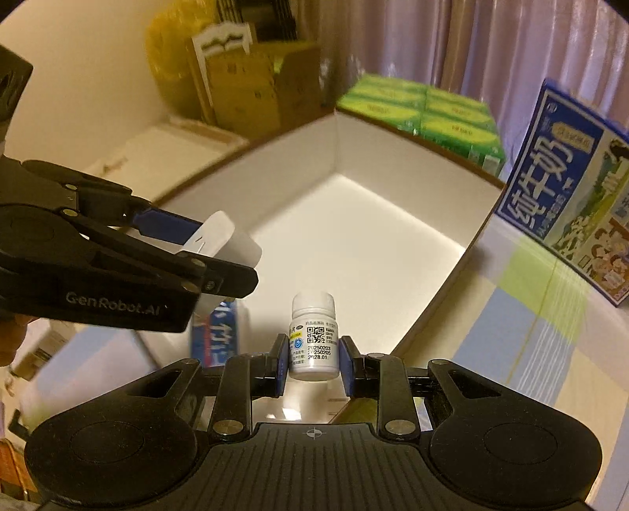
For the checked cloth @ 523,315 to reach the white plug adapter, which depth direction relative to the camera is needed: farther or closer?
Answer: closer
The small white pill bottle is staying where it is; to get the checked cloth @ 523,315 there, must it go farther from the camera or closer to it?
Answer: closer
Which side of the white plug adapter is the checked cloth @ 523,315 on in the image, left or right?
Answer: right
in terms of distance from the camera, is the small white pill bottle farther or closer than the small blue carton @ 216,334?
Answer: closer
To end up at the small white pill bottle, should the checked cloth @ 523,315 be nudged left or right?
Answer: left
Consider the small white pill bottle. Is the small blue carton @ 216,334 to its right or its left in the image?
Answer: left
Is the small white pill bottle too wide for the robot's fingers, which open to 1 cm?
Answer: Yes
